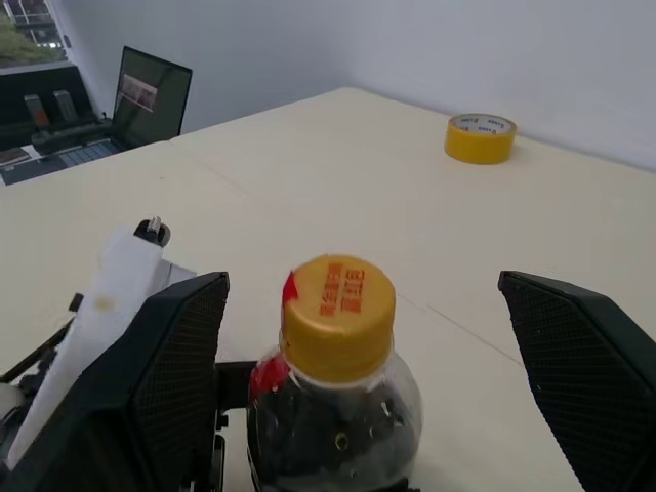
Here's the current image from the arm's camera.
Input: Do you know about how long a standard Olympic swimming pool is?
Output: 50 metres.
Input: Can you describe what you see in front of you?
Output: I'm looking across a pale tabletop, with a capped clear bottle between my two dark, ridged gripper fingers. A roll of tape sits farther back near the wall, and an open laptop is at the upper left. Some white and black equipment is at the lower left.
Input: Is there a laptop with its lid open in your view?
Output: Yes, at the upper left.
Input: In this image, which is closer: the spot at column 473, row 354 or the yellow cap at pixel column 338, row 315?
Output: yellow cap at pixel column 338, row 315
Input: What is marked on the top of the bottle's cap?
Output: Red printed characters.
